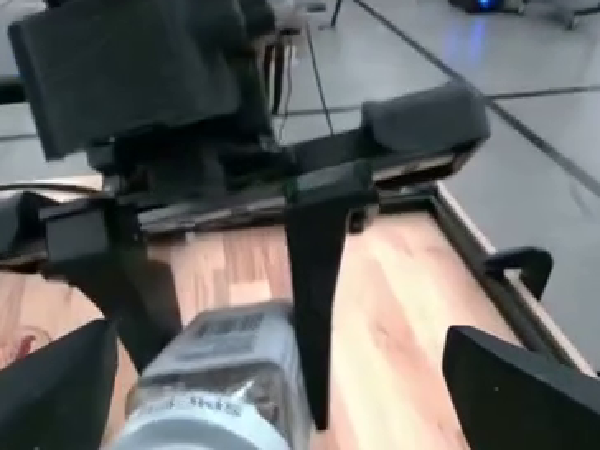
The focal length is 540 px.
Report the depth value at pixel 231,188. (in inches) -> Depth: 7.0 in.
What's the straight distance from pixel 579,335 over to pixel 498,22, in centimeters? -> That's roughly 367.7 cm.
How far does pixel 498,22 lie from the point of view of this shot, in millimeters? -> Its depth is about 4755 mm.
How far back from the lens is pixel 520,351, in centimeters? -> Roughly 9.3 cm.
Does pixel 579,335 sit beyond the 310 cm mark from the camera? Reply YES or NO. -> NO
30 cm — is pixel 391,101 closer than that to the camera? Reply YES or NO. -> YES
